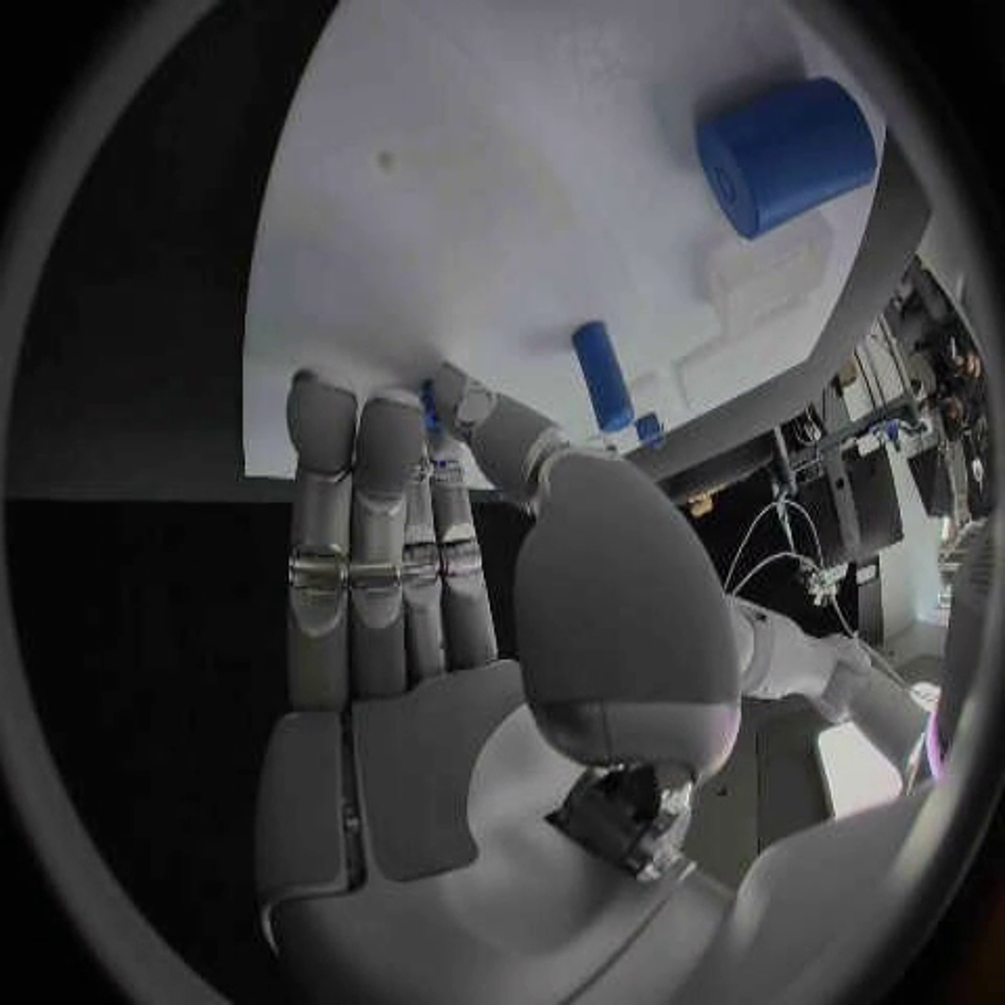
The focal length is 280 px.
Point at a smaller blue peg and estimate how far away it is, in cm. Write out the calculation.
Pixel: (601, 375)
Edge pixels: (586, 323), (620, 430)
Apparent span = √((620 - 586)² + (430 - 323)²) = 112 px
True span ≈ 4.1 cm
Depth = focal length × true span / apparent span = 280 × 4.1 / 112 = 10.2 cm
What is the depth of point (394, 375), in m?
0.114
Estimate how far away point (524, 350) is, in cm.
12.2
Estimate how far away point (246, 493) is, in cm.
18.7
